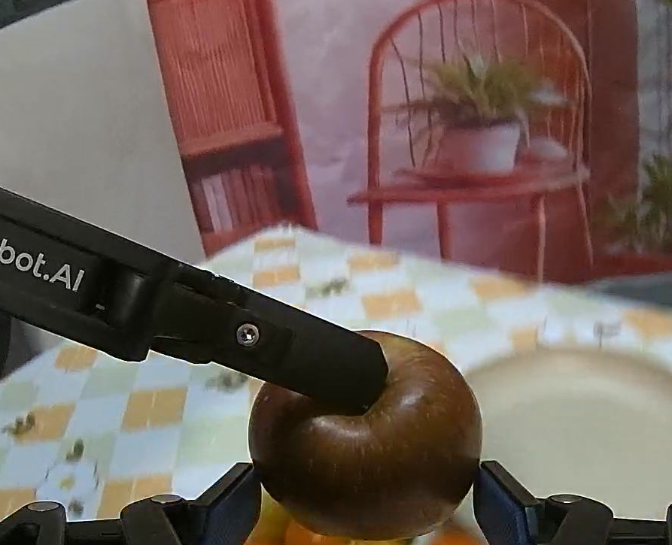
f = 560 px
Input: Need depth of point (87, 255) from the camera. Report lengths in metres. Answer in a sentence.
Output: Point (87, 255) is at a depth of 0.090 m.
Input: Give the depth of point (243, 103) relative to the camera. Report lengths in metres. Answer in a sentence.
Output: Along the camera's viewing axis, point (243, 103) is 0.915 m out.
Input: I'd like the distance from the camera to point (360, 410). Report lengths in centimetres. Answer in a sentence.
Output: In camera coordinates, point (360, 410) has a depth of 12.3 cm.
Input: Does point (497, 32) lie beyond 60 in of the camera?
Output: no
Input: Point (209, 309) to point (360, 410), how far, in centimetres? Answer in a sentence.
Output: distance from point (209, 309) to point (360, 410) is roughly 4.2 cm
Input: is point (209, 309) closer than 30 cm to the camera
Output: yes
